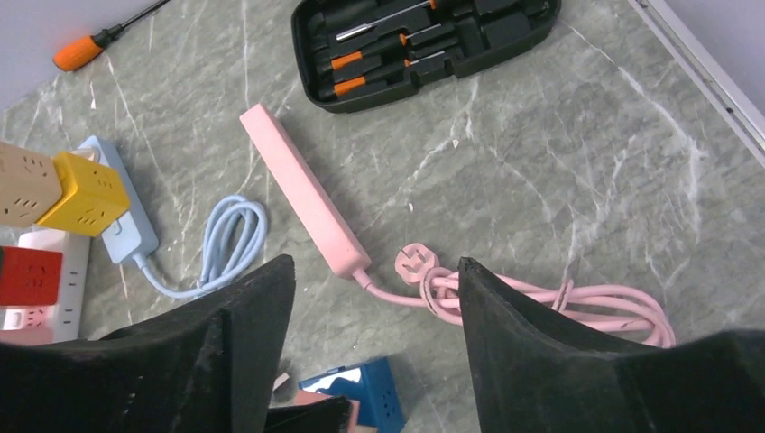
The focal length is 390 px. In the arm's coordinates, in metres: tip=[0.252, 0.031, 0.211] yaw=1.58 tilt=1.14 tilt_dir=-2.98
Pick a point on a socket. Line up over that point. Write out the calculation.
Socket: at (30, 187)
Where the gripper would land: (456, 291)
Gap right in the picture ≈ -0.362 m
Gap up in the picture ≈ 0.089 m
Picture right, in the arm's axes = (cos(yaw), sin(yaw)) = (cos(1.58), sin(1.58)) = (-0.009, 1.000)
Picture up, in the arm's axes = (-sin(yaw), cos(yaw)) = (-1.000, -0.009)
Move = gap right × picture right + gap up × picture up = -0.362 × (-0.009, 1.000) + 0.089 × (-1.000, -0.009) = (-0.086, -0.363) m
Goal = tip + move = (0.252, 0.031) + (-0.086, -0.363) = (0.166, -0.332) m
Distance to move = √((-0.086)² + (-0.363)²) = 0.373 m
Lined up already (within 0.02 m)? 0.373 ≥ 0.02, so no
